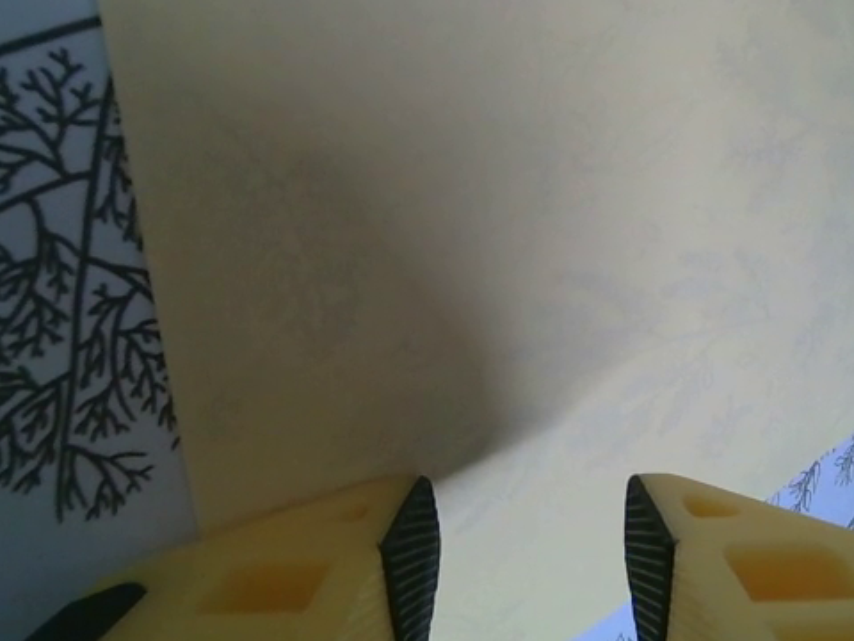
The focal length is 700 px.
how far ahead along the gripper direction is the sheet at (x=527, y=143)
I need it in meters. About 0.020 m.
